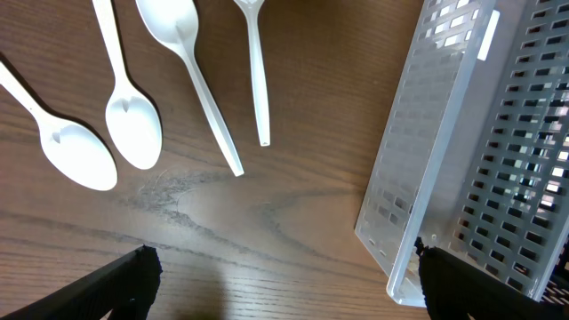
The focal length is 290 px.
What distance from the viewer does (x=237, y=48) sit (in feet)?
0.747

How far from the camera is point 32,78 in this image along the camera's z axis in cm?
20.3

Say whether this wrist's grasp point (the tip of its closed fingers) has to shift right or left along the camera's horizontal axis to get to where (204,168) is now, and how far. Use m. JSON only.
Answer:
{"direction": "left", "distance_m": 0.067}

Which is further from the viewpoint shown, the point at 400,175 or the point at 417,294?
the point at 400,175

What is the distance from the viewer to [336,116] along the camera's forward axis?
255 millimetres

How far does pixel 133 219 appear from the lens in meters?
0.236

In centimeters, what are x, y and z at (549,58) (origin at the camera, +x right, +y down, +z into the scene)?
(22.4, -8.7, 24.4)

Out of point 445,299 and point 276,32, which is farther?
point 276,32

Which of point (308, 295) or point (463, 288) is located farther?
point (308, 295)

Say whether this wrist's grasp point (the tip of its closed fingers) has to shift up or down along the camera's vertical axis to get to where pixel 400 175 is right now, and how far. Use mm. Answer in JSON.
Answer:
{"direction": "up", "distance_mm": 22}

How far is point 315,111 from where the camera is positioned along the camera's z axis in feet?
0.820

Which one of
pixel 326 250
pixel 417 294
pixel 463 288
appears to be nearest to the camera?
pixel 463 288

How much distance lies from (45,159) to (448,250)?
37.4 centimetres

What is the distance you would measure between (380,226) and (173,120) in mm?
186

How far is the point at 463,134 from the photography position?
282mm

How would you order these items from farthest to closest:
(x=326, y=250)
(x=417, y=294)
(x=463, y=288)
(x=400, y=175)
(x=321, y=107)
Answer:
1. (x=326, y=250)
2. (x=321, y=107)
3. (x=400, y=175)
4. (x=417, y=294)
5. (x=463, y=288)

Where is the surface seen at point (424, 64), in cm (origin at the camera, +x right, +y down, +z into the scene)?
(10.9, -7.6, 22.7)

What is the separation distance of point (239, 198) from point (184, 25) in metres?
0.143

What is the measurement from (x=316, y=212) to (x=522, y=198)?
172mm

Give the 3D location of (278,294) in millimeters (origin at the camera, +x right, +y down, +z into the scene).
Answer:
(-7, 130, 277)

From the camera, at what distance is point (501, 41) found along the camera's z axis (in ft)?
0.887

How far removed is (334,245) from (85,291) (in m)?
0.240

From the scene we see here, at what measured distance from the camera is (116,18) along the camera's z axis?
20.7 cm

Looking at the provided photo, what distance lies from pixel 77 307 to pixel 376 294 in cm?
29.8

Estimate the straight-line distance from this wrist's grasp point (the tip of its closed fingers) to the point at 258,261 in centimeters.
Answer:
18.3

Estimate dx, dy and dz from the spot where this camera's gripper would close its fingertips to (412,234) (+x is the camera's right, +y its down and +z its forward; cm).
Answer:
(8.3, 1.4, 9.1)

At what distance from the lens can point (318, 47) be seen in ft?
0.789
